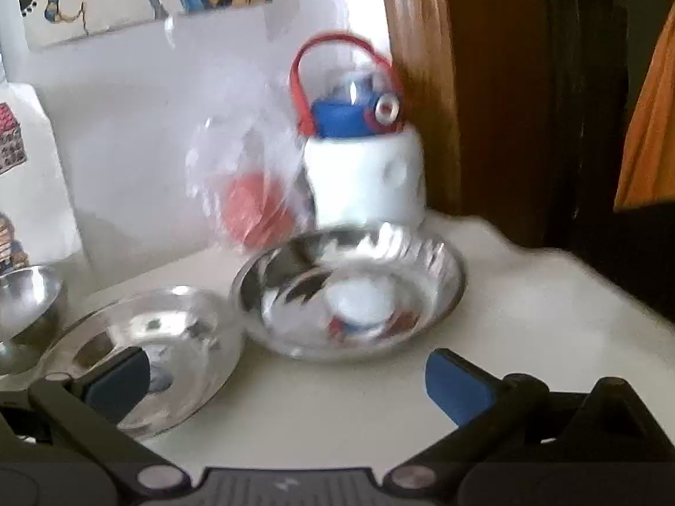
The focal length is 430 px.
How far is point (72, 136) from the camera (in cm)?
35.3
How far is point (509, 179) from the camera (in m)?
0.45
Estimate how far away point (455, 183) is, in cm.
41.7
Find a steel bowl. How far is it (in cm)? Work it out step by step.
Location: (345, 293)
Endpoints: (239, 310), (465, 275)
Size in pixels = √((465 - 239)² + (310 - 275)²) = 229 px
Physical size ≈ 15.6 cm
Distance = focal length · physical size / size in pixels = 430 · 15.6 / 229 = 29.3 cm
